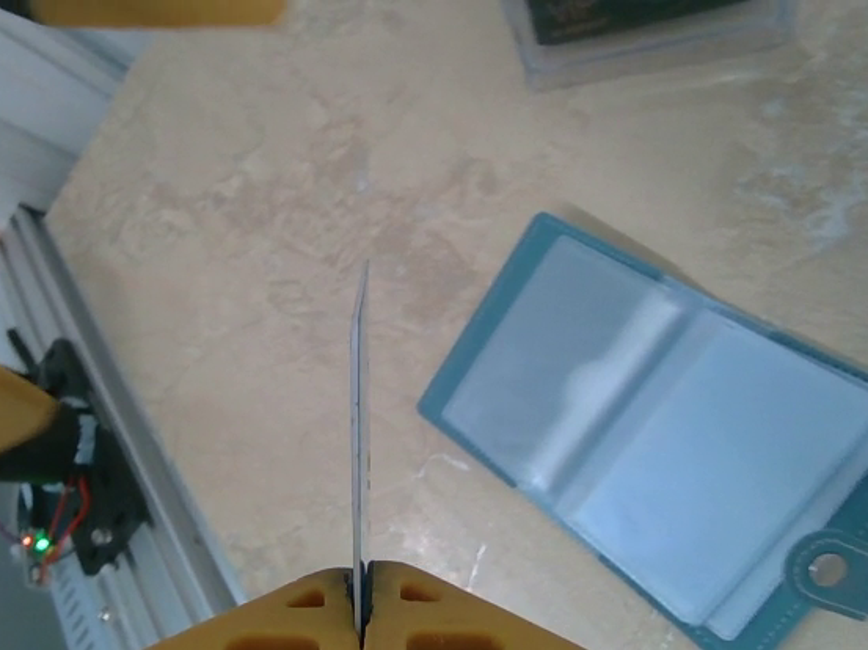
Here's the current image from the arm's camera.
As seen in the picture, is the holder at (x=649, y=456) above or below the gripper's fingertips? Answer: In the picture, the holder at (x=649, y=456) is above the gripper's fingertips.
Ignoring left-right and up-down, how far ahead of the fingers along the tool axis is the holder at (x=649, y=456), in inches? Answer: The holder at (x=649, y=456): 4.8 inches.
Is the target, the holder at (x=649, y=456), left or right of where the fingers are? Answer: For the holder at (x=649, y=456), it's right.
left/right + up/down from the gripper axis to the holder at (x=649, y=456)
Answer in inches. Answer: Go 4.1 inches to the right and 2.2 inches down.
